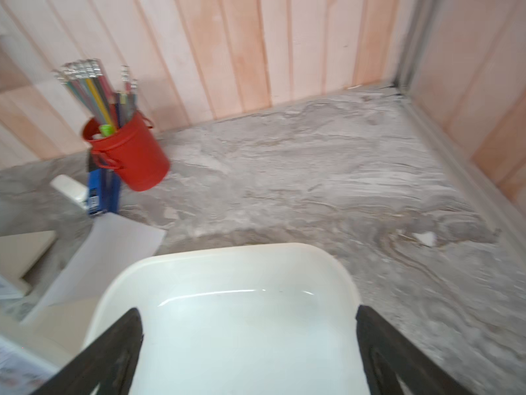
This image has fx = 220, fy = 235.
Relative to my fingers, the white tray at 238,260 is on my left.
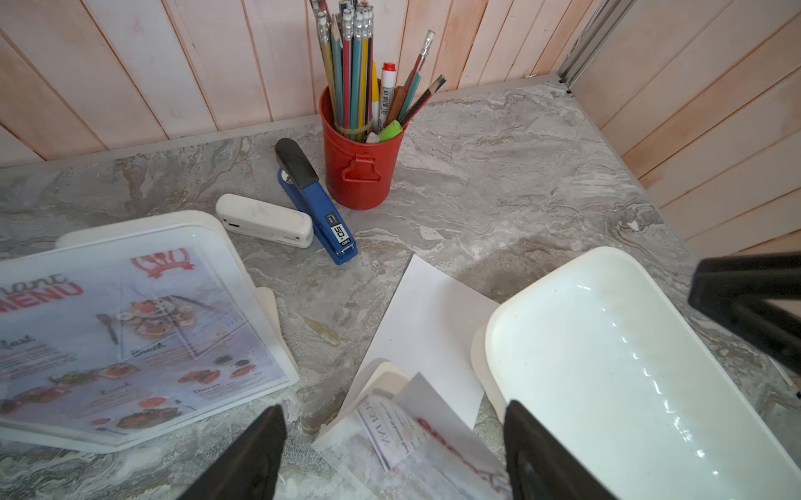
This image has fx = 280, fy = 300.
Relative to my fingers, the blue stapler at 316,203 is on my left.
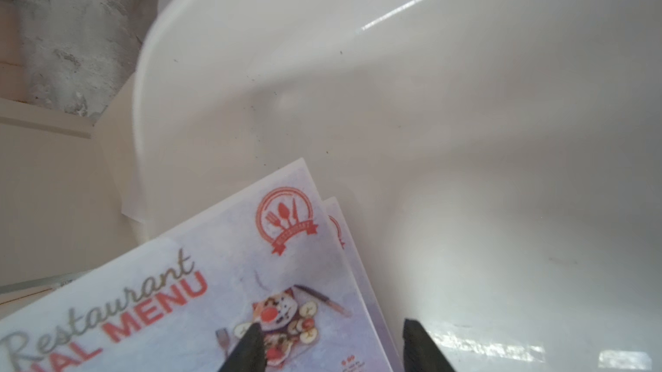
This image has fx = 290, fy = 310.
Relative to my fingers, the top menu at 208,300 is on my left.
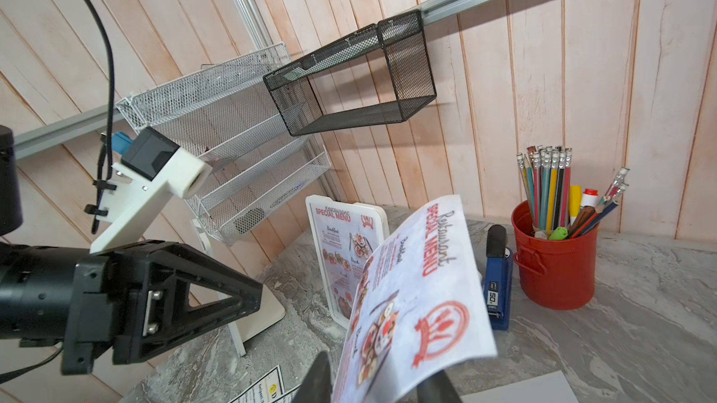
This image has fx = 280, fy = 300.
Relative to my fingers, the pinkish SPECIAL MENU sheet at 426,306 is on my right.
